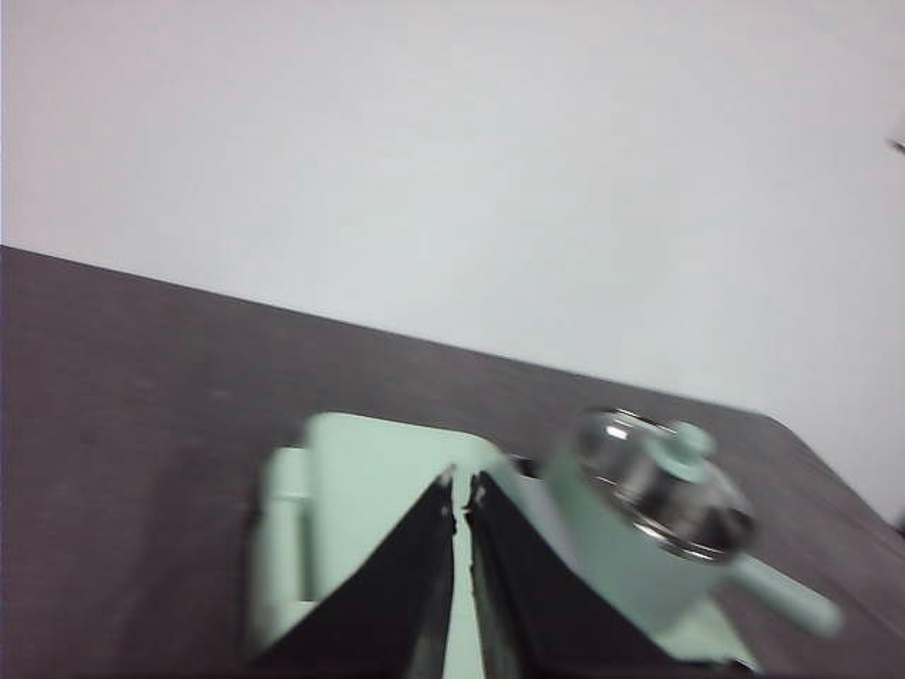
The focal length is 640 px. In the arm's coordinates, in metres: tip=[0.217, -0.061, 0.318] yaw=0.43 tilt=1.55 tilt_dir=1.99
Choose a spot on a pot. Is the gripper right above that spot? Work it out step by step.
Pot: pixel (680, 536)
Spot straight below the gripper: below the picture
Error right in the picture ≈ 0.210 m
Error up in the picture ≈ 0.249 m
Picture right, in the arm's axes = (cos(yaw), sin(yaw)) = (cos(0.43), sin(0.43)) = (0.909, 0.417)
Picture up, in the arm's axes = (-sin(yaw), cos(yaw)) = (-0.417, 0.909)
Move = error right × picture right + error up × picture up = 0.210 × (0.909, 0.417) + 0.249 × (-0.417, 0.909) = (0.087, 0.314) m
New position = tip + move = (0.217, -0.061) + (0.087, 0.314) = (0.304, 0.253) m
Length of the move = √(0.087² + 0.314²) = 0.326 m
Lined up (within 0.02 m)? 0.326 ≥ 0.02, so no
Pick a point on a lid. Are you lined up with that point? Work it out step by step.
Lid: pixel (652, 470)
Spot straight below the gripper: below the picture
Error right in the picture ≈ 0.200 m
Error up in the picture ≈ 0.307 m
Picture right, in the arm's axes = (cos(yaw), sin(yaw)) = (cos(0.43), sin(0.43)) = (0.909, 0.417)
Picture up, in the arm's axes = (-sin(yaw), cos(yaw)) = (-0.417, 0.909)
Move = error right × picture right + error up × picture up = 0.200 × (0.909, 0.417) + 0.307 × (-0.417, 0.909) = (0.054, 0.362) m
New position = tip + move = (0.217, -0.061) + (0.054, 0.362) = (0.271, 0.301) m
Length of the move = √(0.054² + 0.362²) = 0.366 m
Lined up (within 0.02 m)? 0.366 ≥ 0.02, so no
